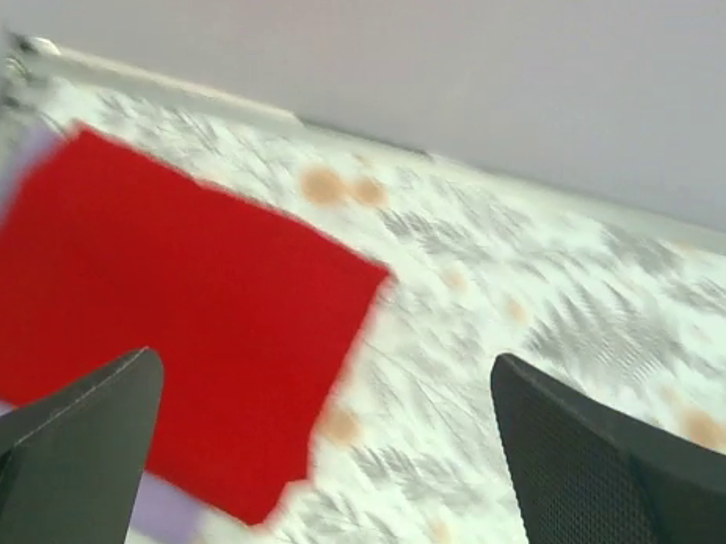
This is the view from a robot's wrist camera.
> You're trying to reach the red fabric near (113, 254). Move left or right? Format: JSON
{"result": "left"}
> If the hand keeps moving straight where it points, how far until the fingertips are level with the red fabric? Report lengths in inches. Format: JSON
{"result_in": 8.7}
